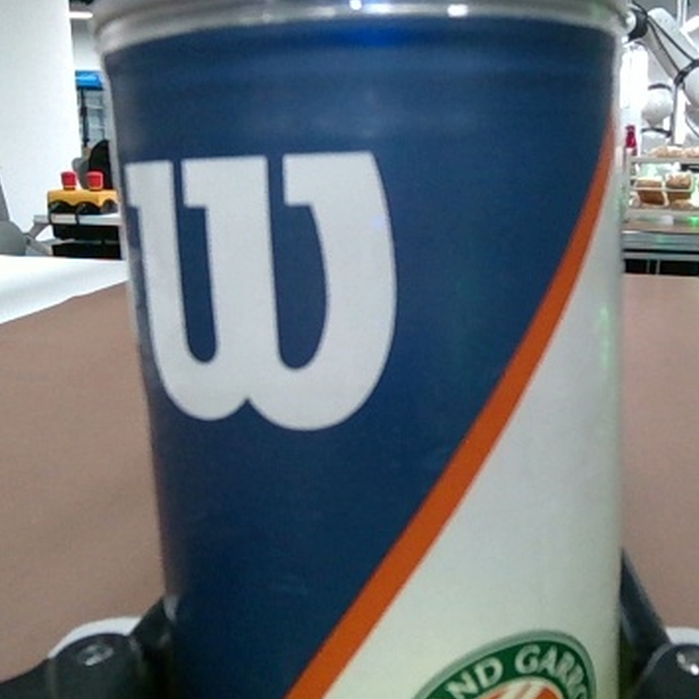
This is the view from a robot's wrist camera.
(1) Fingertips to the can at pixel (368, 147), what's the distance? A rough figure will do.
Solution: 116mm
